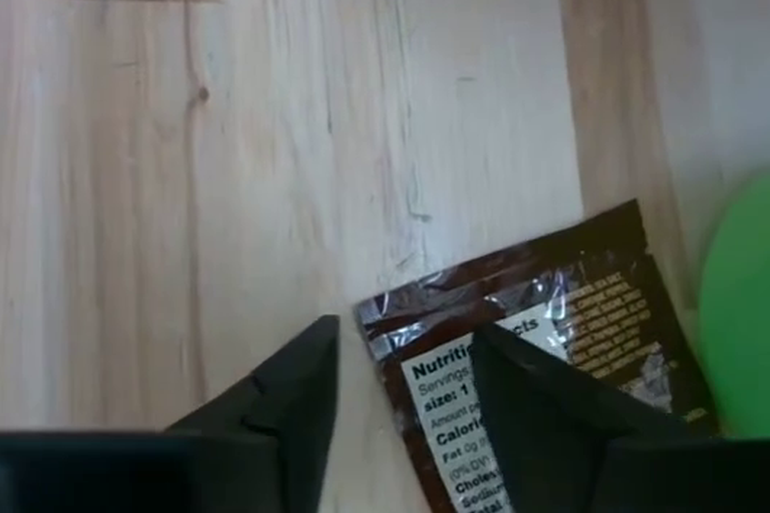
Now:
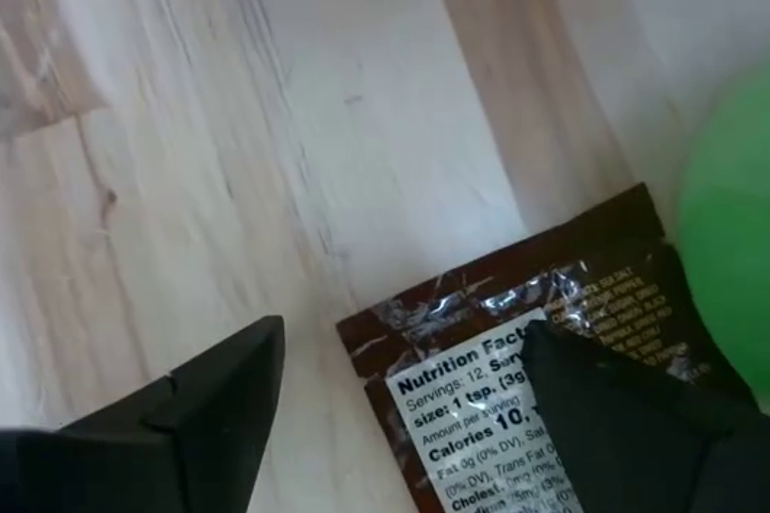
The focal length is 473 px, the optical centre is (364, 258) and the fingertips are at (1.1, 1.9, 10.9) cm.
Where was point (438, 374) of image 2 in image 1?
[449, 360]
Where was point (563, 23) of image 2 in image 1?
[653, 74]
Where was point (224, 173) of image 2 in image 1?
[327, 104]
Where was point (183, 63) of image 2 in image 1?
out of view
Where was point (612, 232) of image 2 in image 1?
[614, 241]
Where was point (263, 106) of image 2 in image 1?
[381, 53]
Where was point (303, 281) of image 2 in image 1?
[381, 233]
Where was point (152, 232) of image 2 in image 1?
[237, 142]
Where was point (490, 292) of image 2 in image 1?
[501, 285]
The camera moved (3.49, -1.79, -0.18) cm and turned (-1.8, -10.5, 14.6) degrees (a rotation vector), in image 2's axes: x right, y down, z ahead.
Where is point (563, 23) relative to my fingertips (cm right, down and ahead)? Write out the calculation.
Same point in image 1: (653, 74)
Lens distortion: small
With the camera's turn undone = (653, 74) rotated by (1.8, 10.5, -14.6) degrees = (723, -59)
Shift in x = 723 - 563 = 160 px
Pixels from centre = 723 - 364 = 359 px
Depth = (focal length * move right - pixels from centre * move ahead) / shift = (473 * 3.49 - 359 * (-0.18)) / 160 = (1650.77 - (-64.62)) / 160 = 1715.39 / 160 = 10.7 cm
Right of the camera = (x - centre x) * depth / focal length = (563 - 364) * 10.7 / 473 = 4.5 cm
Down from the camera = (y - centre y) * depth / focal length = (23 - 258) * 10.7 / 473 = -5.3 cm
From the fingertips = (right, down, depth) - fingertips = (4.5, -5.3, 10.7) - (1.1, 1.9, 10.9) = (3.4, -7.2, -0.2) cm
If I closed now, would that point be between the fingertips? no
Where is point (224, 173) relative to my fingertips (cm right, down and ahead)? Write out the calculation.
Same point in image 1: (327, 104)
Lens distortion: small
With the camera's turn undone = (327, 104) rotated by (1.8, 10.5, -14.6) degrees = (373, 92)
Shift in x = 373 - 224 = 149 px
Pixels from centre = 373 - 364 = 9 px
Depth = (focal length * move right - pixels from centre * move ahead) / shift = (473 * 3.49 - 9 * (-0.18)) / 149 = (1650.77 - (-1.62)) / 149 = 1652.39 / 149 = 11.1 cm
Right of the camera = (x - centre x) * depth / focal length = (224 - 364) * 11.1 / 473 = -3.3 cm
Down from the camera = (y - centre y) * depth / focal length = (173 - 258) * 11.1 / 473 = -2.0 cm
From the fingertips = (right, down, depth) - fingertips = (-3.3, -2.0, 11.1) - (1.1, 1.9, 10.9) = (-4.4, -3.9, 0.2) cm
If I closed now, would that point be between the fingertips? no
